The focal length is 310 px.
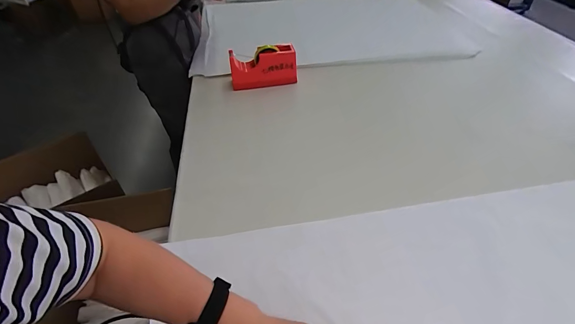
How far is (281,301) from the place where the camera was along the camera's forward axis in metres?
0.533

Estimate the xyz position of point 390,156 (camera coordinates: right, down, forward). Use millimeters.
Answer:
(433, -23, 1296)

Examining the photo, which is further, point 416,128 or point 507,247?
point 416,128

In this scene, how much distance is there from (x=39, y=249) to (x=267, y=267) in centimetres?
36.8

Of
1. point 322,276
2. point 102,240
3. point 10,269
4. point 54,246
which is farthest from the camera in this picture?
point 322,276

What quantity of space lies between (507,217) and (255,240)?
0.494 m

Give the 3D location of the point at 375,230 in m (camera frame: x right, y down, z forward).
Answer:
(0.164, 0.129, 0.581)

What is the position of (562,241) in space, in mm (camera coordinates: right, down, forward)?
(525, 152, 591)

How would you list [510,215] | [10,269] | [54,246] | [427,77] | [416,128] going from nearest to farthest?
[10,269] → [54,246] → [510,215] → [427,77] → [416,128]

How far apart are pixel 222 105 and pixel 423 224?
2.367 ft

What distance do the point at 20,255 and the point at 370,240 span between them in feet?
1.637

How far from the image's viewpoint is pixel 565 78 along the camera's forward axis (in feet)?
3.537

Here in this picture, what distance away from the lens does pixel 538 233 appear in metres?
0.594

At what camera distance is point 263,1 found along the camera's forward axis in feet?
4.829

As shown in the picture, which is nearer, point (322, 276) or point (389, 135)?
point (322, 276)

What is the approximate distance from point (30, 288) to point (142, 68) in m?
0.987

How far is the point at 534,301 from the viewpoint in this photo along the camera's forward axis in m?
0.522

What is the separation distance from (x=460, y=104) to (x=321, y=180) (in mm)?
625

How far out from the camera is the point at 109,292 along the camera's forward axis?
0.330 meters

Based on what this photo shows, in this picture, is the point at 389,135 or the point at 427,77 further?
the point at 389,135

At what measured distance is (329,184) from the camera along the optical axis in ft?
4.545

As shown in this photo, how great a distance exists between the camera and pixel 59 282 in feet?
0.870

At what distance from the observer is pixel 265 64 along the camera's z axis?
900mm
